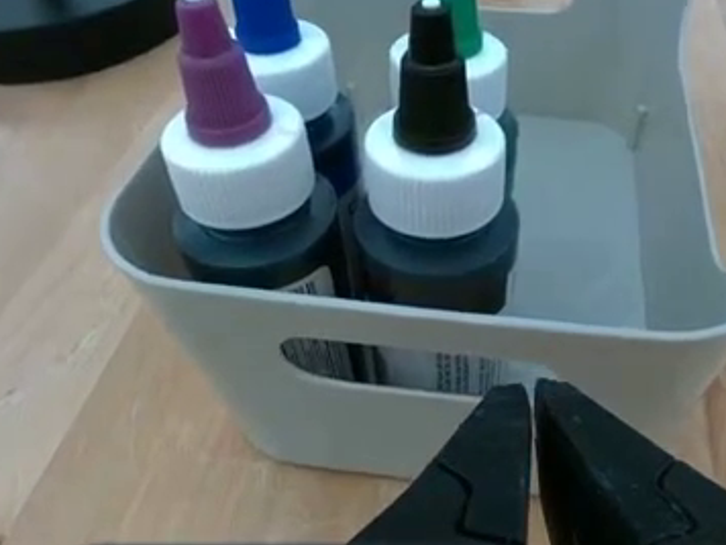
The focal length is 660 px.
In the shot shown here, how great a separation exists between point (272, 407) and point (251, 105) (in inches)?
2.87

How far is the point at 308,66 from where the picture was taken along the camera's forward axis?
6.17 inches

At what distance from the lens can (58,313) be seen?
0.243m

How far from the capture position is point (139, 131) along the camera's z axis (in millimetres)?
320

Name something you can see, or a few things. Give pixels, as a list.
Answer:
- pale bin (663,319)

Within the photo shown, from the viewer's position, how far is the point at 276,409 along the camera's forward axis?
16.6cm

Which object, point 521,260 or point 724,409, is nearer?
point 724,409

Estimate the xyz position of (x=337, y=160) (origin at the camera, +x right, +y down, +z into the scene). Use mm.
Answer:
(-6, -28, 169)

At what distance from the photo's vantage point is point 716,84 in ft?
1.008

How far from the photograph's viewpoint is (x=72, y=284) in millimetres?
252

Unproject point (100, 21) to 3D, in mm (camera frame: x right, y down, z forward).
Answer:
(-128, -125, 352)

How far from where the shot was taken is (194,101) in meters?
0.132

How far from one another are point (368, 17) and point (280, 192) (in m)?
0.161

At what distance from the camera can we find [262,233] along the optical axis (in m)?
0.144

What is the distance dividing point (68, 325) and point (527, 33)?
20.4 cm

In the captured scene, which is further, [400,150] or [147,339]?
[147,339]

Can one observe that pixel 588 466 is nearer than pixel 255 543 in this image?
Yes
